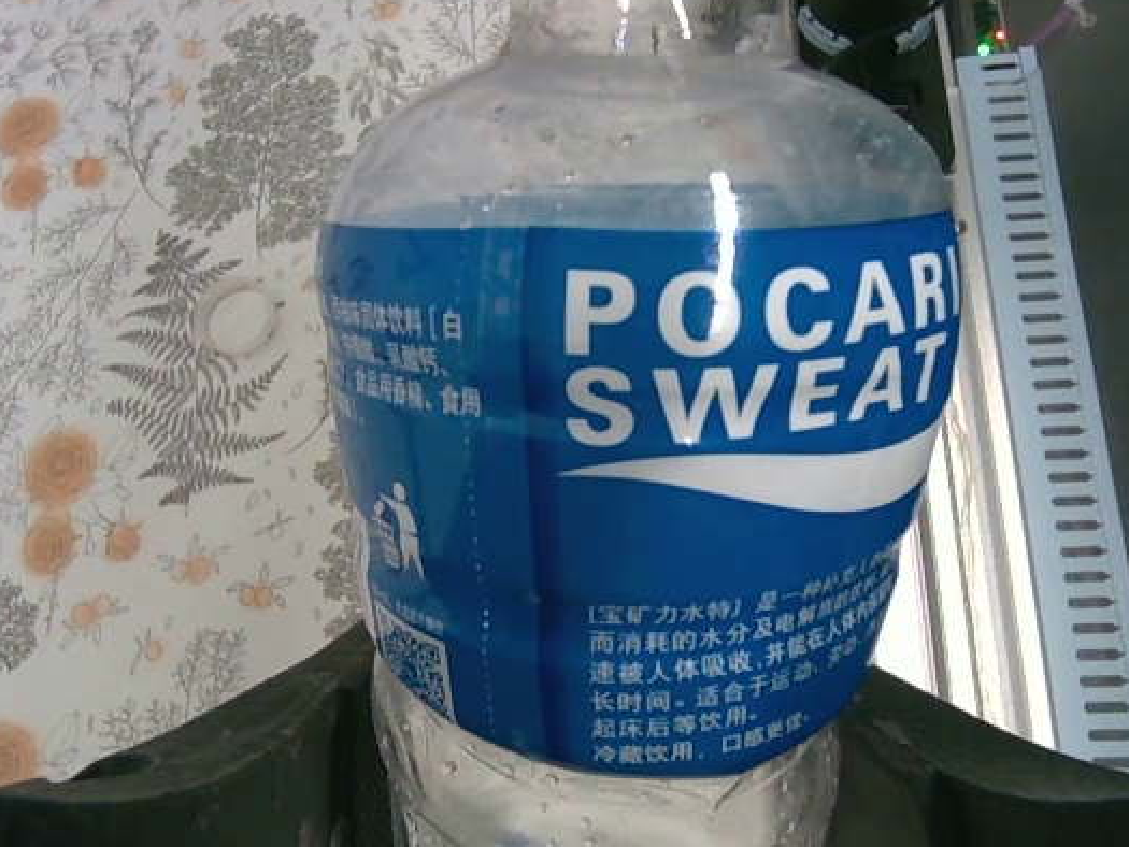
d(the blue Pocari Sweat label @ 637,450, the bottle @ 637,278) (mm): 12
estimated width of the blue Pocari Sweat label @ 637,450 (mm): 51
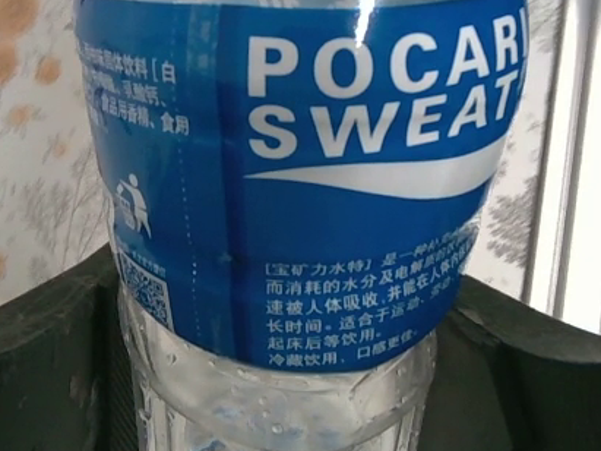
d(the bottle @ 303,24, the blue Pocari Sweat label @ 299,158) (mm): 14
